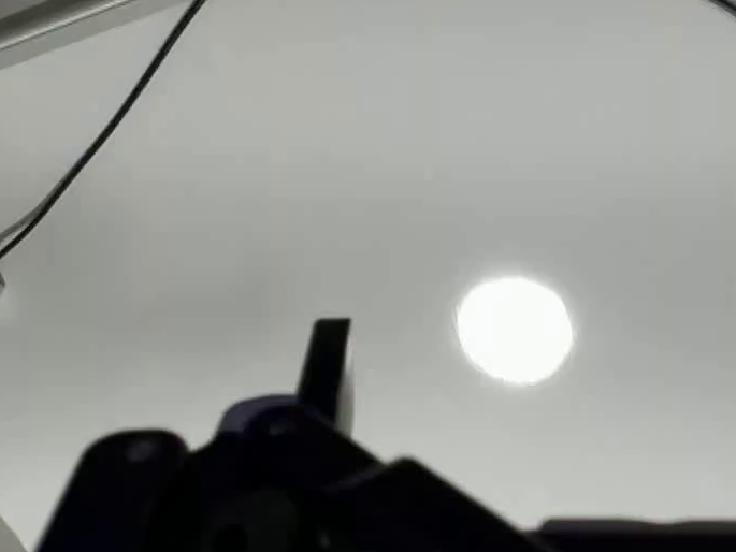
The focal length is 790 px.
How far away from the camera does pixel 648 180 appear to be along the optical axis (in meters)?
0.41

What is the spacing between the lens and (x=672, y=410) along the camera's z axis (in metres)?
0.48

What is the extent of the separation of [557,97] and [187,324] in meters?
0.29

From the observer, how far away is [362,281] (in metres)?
0.50

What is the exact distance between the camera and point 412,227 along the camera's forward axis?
1.534 ft

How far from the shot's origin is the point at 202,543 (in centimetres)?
11.4

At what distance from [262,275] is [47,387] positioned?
0.720 ft

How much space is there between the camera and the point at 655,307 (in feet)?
1.48

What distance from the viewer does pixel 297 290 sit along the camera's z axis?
1.684 ft

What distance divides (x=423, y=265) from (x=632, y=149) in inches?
5.57

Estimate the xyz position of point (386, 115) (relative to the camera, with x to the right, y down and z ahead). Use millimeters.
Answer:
(11, -89, 437)

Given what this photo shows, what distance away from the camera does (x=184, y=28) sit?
445 millimetres

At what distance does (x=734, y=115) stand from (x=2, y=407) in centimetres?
56.7

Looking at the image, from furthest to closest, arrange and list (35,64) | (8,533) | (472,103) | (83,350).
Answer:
(8,533) > (83,350) > (35,64) > (472,103)

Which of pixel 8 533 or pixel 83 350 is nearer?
pixel 83 350

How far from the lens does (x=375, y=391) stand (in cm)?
53.9

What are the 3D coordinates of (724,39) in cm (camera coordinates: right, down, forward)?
(17.3, -11.5, 36.9)

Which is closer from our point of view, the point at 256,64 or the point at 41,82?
the point at 256,64

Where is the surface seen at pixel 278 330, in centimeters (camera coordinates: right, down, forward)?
(-5.9, 3.6, 53.3)

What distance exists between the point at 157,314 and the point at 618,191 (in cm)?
31.8

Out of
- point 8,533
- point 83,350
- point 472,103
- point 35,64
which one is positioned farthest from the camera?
point 8,533

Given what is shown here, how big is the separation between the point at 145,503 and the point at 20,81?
0.45 meters
